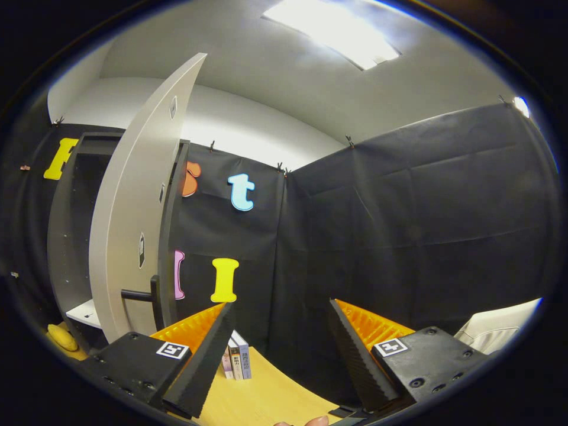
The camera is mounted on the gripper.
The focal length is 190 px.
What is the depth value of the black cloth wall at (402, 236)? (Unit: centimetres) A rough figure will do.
The depth is 55 centimetres.
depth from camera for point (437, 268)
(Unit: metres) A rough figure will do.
Approximately 0.42 metres.
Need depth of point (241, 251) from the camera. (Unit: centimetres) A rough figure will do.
Estimated at 93 centimetres.
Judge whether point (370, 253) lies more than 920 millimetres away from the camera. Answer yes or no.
no
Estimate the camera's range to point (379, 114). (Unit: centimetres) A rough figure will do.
Point (379, 114) sits about 146 centimetres away.
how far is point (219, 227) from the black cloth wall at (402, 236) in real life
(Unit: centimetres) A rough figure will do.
Straight line: 80 centimetres.
